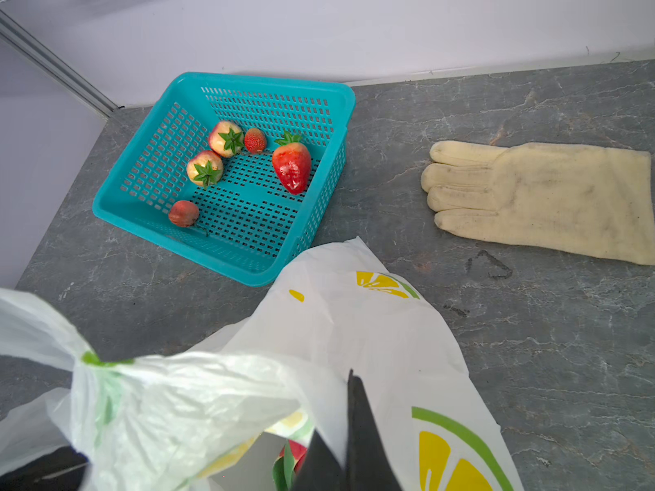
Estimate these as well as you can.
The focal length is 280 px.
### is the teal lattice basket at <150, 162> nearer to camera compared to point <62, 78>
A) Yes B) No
A

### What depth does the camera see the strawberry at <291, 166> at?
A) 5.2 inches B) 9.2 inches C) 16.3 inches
C

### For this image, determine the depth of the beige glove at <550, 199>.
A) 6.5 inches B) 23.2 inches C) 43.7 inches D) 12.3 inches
D

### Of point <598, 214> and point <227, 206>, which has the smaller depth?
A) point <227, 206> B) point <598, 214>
B

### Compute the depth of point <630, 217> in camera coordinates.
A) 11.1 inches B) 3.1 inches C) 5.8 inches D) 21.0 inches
A

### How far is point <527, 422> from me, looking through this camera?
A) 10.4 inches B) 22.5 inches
A

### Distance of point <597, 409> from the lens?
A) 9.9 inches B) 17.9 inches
A

